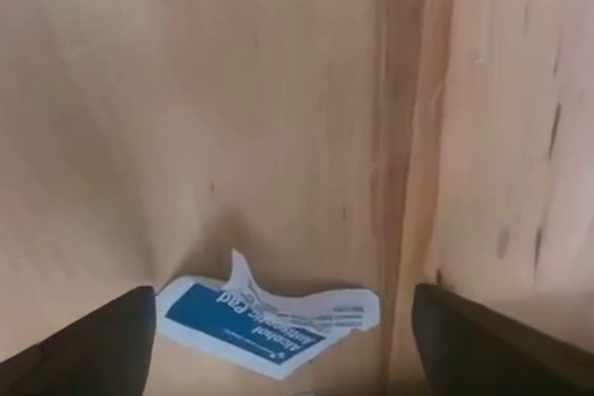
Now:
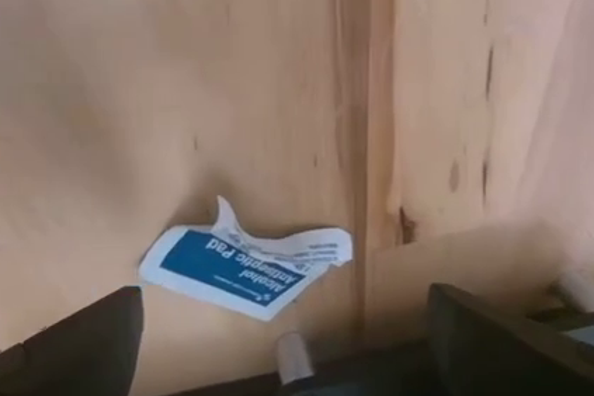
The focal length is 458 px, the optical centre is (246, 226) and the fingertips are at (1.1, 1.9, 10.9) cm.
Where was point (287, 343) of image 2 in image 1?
out of view
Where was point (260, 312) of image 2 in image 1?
[273, 370]
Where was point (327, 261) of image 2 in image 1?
[351, 326]
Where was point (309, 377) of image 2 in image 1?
out of view
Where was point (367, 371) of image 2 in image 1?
out of view
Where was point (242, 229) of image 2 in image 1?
[257, 285]
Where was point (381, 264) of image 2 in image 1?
[411, 329]
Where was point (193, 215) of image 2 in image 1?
[203, 266]
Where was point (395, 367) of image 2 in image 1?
out of view
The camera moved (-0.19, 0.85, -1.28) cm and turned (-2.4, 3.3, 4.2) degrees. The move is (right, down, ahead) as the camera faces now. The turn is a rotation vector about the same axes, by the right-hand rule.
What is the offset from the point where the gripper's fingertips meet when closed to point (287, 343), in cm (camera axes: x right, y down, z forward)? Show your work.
In image 1: out of view, so can't triangulate
Depth by eye ≈ 16.4 cm
Right of the camera = (x - centre x) * depth / focal length = (287 - 246) * 16.4 / 458 = 1.5 cm
Down from the camera = (y - centre y) * depth / focal length = (343 - 226) * 16.4 / 458 = 4.2 cm
From the fingertips = (right, down, depth) - fingertips = (1.5, 4.2, 16.4) - (1.1, 1.9, 10.9) = (0.4, 2.3, 5.5) cm
Between the fingers? no
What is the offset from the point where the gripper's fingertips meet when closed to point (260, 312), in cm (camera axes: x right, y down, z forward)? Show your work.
In image 1: (273, 370)
Lens distortion: small
Corrected for the turn = (273, 370) rotated by (2.4, -3.3, -4.2) degrees = (256, 348)
Parallax in y = 348 - 312 = 36 px
Pixels from centre = 348 - 226 = 122 px
Depth = (focal length * move down - pixels from centre * move ahead) / parallax = (458 * 0.85 - 122 * (-1.28)) / 36 = (389.3 - (-156.16)) / 36 = 545.46 / 36 = 15.2 cm
Right of the camera = (x - centre x) * depth / focal length = (260 - 246) * 15.2 / 458 = 0.5 cm
Down from the camera = (y - centre y) * depth / focal length = (312 - 226) * 15.2 / 458 = 2.9 cm
From the fingertips = (right, down, depth) - fingertips = (0.5, 2.9, 15.2) - (1.1, 1.9, 10.9) = (-0.6, 1.0, 4.3) cm
Between the fingers? no
